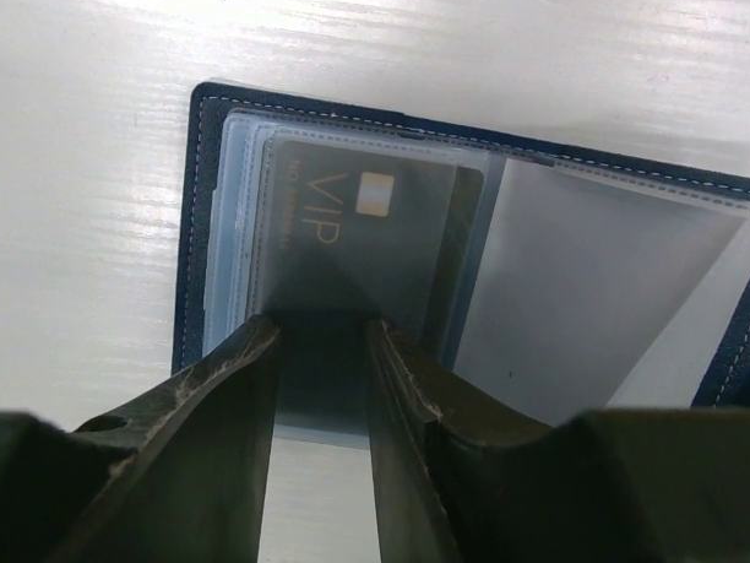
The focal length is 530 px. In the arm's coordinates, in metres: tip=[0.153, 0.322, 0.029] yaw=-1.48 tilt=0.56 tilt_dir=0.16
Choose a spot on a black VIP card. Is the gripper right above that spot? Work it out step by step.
Black VIP card: at (364, 212)
Going straight down, the gripper lands at: (321, 320)
Offset right in the image: about 0.012 m
Offset up in the image: about 0.033 m
Image right, in the arm's axes = (cos(yaw), sin(yaw)) = (cos(-1.48), sin(-1.48)) = (0.091, -0.996)
Image up, in the arm's axes = (-sin(yaw), cos(yaw)) = (0.996, 0.091)
Move = offset right * image right + offset up * image up = 0.012 * (0.091, -0.996) + 0.033 * (0.996, 0.091) = (0.034, -0.009) m
New position = tip + move = (0.153, 0.322) + (0.034, -0.009) = (0.187, 0.313) m
Distance to move = sqrt(0.034^2 + (-0.009)^2) = 0.035 m
Lined up (within 0.02 m)? 0.035 >= 0.02, so no
